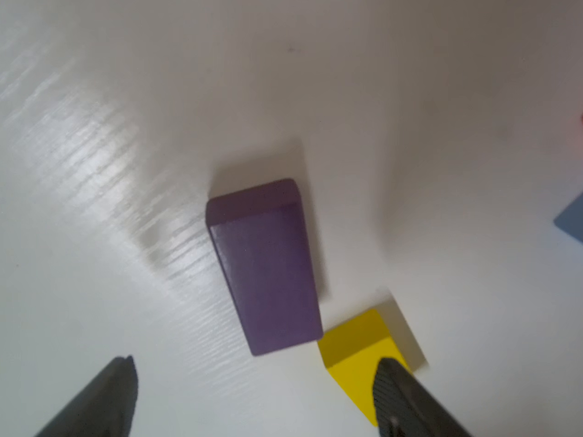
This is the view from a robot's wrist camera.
### The purple block seen at (255, 220) less wide than 0.066 m?
Yes.

### Between the yellow block seen at (353, 347) and the purple block seen at (255, 220), which is further from where the shot was taken?
The yellow block.

